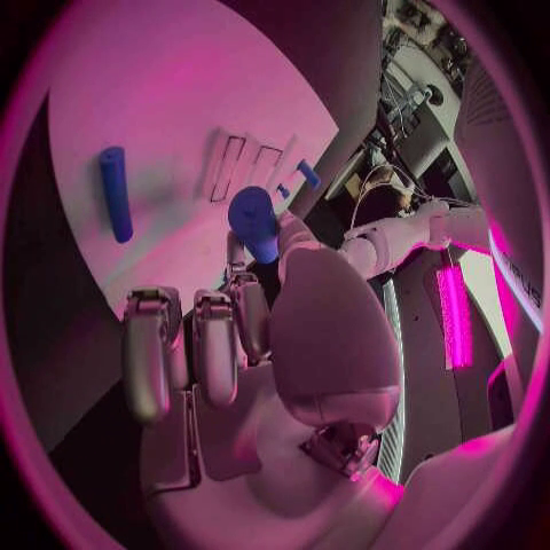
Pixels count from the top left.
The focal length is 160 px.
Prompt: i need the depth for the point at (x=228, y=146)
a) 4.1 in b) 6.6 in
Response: a

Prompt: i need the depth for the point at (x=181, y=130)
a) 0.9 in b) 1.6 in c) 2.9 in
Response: c

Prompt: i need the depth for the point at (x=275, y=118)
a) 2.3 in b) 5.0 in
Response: b

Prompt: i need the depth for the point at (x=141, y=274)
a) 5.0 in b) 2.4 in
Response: a

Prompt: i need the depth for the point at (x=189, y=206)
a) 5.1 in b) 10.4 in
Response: a

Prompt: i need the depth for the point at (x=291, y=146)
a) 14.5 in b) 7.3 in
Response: b

